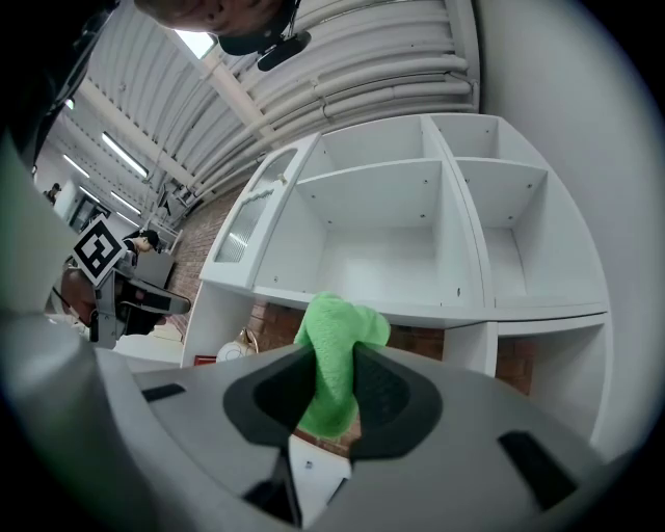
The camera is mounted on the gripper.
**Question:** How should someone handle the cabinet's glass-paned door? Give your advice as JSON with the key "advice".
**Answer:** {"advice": "Swing it gently and avoid pressing or knocking the glass pane."}

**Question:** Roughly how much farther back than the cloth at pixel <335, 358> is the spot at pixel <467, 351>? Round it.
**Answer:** 9cm, approximately.

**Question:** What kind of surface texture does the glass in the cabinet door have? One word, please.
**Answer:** Ribbed

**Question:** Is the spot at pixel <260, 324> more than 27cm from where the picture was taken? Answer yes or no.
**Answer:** yes

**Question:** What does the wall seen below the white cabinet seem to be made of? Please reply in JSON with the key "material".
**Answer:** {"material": "brick"}

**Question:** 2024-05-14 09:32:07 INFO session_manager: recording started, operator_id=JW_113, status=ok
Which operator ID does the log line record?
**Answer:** The operator ID is JW_113.

